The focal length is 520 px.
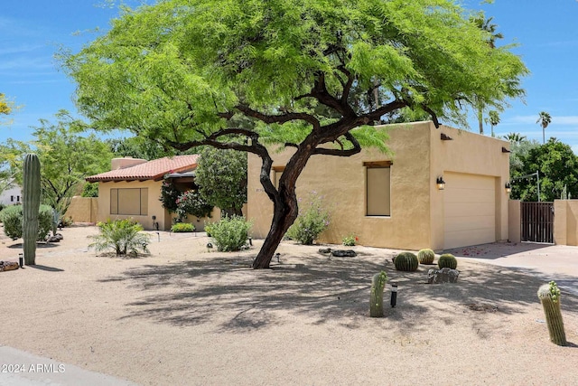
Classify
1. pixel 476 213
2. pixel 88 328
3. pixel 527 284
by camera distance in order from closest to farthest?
pixel 88 328 → pixel 527 284 → pixel 476 213

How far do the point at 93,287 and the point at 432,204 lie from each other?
9.94m

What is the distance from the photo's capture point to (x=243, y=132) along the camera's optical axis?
41.4ft

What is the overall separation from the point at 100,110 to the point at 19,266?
16.4 ft

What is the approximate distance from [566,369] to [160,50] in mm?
7770

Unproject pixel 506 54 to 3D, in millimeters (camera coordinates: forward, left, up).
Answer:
(9938, -4187, 2663)

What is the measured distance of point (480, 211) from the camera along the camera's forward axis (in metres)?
19.1

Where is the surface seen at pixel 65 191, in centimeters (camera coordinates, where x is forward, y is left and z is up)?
(3039, 1318, 11)

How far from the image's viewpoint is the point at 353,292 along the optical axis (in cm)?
892

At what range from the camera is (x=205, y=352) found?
5.69 m

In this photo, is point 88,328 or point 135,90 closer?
point 88,328

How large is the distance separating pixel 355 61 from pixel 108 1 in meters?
5.21

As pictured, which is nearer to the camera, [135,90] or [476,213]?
[135,90]

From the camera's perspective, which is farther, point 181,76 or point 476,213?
point 476,213

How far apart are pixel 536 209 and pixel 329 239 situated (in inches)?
341

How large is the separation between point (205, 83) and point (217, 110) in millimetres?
1478

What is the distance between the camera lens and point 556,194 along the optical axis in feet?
113

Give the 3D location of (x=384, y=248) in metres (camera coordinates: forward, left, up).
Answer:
(16.48, -3.05, -1.76)

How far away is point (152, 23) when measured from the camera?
9.47m

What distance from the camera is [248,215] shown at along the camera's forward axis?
805 inches

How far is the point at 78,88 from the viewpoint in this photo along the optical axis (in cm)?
1034

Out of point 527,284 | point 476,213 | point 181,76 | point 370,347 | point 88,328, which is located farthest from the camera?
point 476,213

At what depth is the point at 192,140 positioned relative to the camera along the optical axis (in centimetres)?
1191
